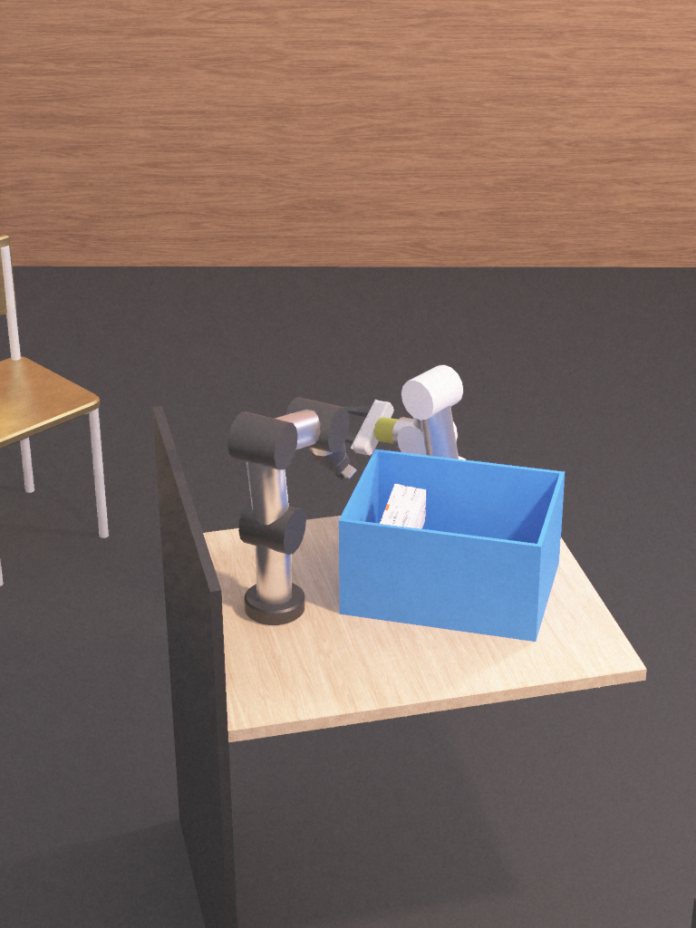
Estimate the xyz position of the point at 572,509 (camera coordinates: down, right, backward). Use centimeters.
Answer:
(14.0, 68.8, -555.8)

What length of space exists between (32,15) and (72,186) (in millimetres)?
678

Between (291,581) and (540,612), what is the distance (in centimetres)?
50.0

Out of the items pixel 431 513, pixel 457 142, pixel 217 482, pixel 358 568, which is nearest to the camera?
pixel 358 568

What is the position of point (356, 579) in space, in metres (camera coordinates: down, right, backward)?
(0.230, 0.017, -3.601)

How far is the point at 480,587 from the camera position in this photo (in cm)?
353.6

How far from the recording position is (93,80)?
6870 millimetres

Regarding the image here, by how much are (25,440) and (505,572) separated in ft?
8.078

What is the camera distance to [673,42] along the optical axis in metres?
6.763

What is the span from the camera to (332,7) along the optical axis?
6.721m

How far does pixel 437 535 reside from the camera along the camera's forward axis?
3.503 meters

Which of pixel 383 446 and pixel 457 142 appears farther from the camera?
pixel 457 142

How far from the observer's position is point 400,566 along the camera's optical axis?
11.680ft

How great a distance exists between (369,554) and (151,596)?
5.592ft

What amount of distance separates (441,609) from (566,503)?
81.65 inches

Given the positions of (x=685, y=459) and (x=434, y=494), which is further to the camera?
(x=685, y=459)

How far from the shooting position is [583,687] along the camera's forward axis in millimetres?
3470

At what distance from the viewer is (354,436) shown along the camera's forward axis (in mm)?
4037

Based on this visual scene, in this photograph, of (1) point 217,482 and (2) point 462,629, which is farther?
(1) point 217,482

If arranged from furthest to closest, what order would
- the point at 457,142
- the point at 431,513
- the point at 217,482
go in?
the point at 457,142, the point at 217,482, the point at 431,513

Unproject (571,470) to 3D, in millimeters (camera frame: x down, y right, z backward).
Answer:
(22, 712, -5770)

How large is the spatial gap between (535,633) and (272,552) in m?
0.540

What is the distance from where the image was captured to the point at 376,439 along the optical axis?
4024 mm
